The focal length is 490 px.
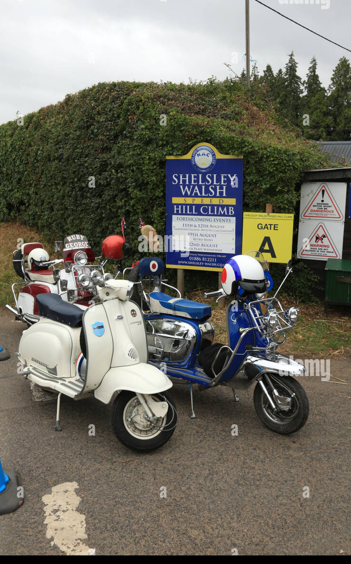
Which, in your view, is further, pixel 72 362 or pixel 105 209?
pixel 105 209

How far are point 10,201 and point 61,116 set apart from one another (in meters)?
3.81

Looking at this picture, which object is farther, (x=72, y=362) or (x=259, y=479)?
(x=72, y=362)

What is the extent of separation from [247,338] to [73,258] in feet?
10.8

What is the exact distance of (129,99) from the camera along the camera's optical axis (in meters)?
8.78

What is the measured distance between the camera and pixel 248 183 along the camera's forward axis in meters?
7.65

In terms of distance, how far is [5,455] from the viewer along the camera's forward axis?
12.2 ft

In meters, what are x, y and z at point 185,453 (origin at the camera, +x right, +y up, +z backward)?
(0.08, -1.32, -3.83)

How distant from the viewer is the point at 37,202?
12269 mm

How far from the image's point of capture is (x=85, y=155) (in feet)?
32.2

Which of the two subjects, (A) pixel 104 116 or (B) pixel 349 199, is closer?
(B) pixel 349 199

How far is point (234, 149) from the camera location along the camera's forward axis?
7.62 meters

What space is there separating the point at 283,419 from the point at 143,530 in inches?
63.4

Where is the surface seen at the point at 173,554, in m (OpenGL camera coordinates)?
(-0.01, -1.49, -2.73)

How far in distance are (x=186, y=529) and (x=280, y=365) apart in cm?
146

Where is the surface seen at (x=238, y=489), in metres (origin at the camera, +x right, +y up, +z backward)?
(0.42, -1.40, -3.35)

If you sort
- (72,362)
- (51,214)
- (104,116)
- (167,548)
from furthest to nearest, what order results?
(51,214) > (104,116) > (72,362) > (167,548)

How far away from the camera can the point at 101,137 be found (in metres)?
9.31

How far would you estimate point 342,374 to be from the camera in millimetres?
5594

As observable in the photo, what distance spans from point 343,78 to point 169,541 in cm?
4054

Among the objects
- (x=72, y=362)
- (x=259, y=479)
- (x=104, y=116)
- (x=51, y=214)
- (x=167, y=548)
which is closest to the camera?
(x=167, y=548)

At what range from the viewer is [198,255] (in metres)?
7.90

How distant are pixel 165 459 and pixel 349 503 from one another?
1313 mm
